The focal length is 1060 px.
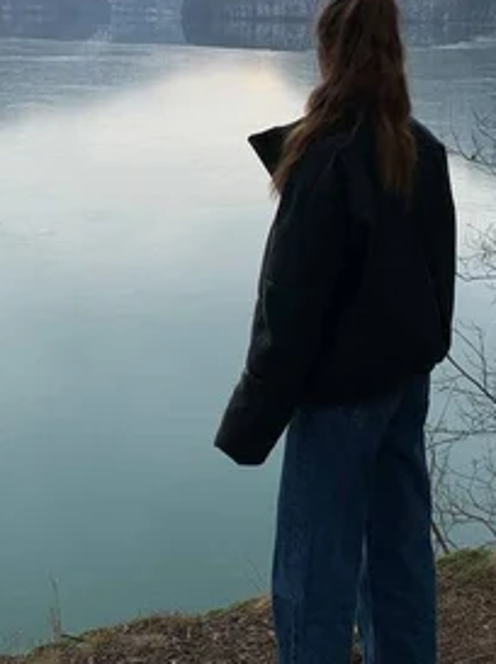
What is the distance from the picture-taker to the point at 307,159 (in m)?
2.14

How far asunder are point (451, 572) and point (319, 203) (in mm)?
2369

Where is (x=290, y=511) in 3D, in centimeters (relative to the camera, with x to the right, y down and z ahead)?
(9, 37, 232)

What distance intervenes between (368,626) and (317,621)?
0.31 metres

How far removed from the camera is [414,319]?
2226 millimetres

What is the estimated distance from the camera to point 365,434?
7.47 ft

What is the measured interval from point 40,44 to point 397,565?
65.6 metres

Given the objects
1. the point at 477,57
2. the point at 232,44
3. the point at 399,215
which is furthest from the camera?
the point at 232,44

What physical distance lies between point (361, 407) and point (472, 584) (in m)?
1.90

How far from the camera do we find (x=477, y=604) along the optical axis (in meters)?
3.70

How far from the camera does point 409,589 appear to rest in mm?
2517

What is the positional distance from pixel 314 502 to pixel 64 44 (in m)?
66.4

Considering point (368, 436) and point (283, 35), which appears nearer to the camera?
point (368, 436)

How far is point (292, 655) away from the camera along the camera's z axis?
237cm

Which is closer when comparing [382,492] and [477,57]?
[382,492]

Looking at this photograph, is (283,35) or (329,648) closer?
(329,648)

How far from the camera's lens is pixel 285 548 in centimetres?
235

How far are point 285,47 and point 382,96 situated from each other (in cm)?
6214

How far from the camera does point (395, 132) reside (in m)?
2.16

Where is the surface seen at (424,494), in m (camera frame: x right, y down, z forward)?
(0.39, 0.36, 2.47)

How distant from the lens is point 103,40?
7416cm

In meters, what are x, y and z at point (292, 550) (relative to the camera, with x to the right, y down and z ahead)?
(0.09, 0.46, 2.34)

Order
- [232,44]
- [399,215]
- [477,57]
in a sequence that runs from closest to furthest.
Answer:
[399,215], [477,57], [232,44]
